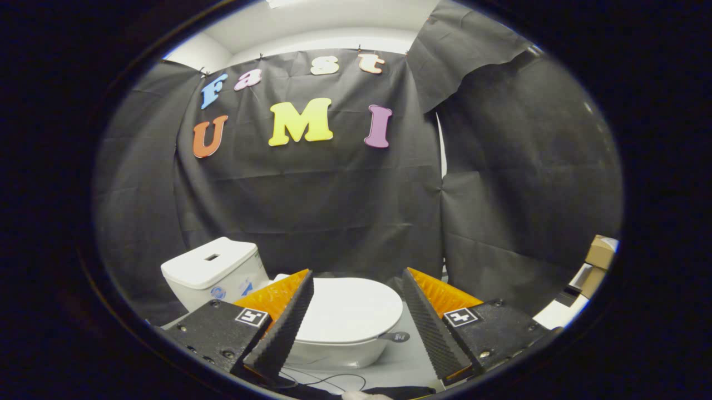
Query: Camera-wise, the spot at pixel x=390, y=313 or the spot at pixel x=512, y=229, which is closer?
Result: The spot at pixel x=390, y=313.
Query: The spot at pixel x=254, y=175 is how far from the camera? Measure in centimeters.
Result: About 100.7 cm.
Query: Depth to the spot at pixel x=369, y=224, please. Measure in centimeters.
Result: About 117.6 cm.
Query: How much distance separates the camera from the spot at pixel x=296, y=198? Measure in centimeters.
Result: About 108.0 cm.
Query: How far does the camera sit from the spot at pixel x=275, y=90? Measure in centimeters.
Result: About 89.9 cm.
